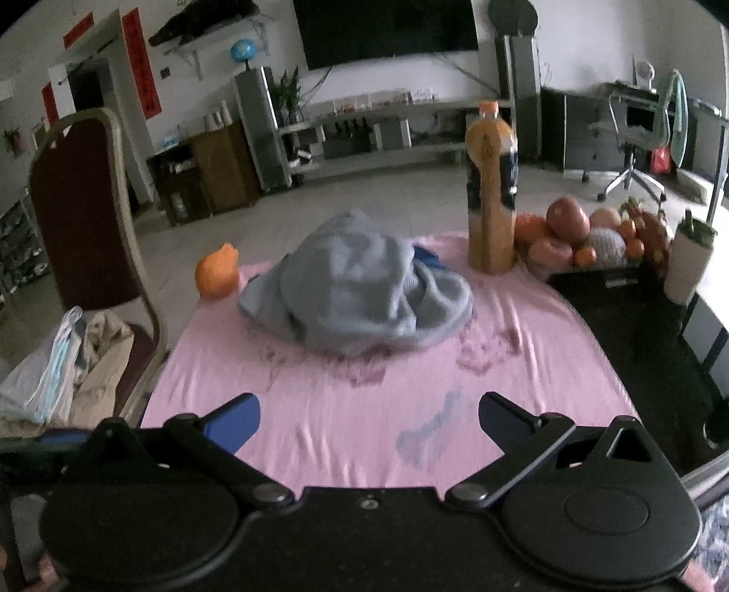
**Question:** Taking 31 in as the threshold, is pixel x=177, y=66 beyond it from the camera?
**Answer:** Yes.

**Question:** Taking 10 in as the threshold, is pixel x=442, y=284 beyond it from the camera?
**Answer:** Yes.

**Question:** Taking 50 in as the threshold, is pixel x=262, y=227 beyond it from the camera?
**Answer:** Yes.

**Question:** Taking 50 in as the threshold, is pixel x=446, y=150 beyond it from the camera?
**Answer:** Yes.

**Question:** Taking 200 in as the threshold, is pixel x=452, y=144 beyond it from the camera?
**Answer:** No.

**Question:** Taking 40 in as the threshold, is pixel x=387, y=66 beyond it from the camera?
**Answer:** Yes.

